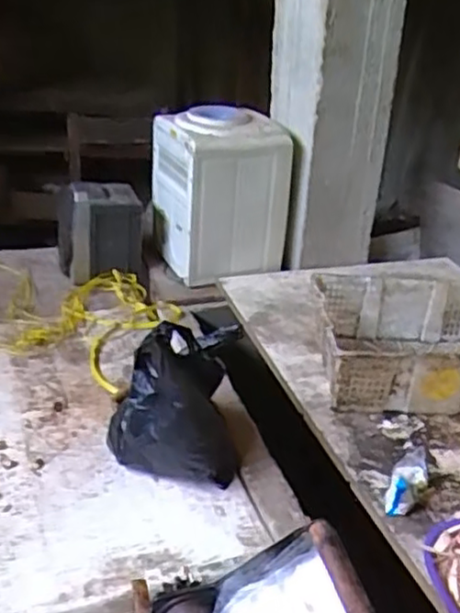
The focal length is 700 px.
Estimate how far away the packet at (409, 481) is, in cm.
122.9
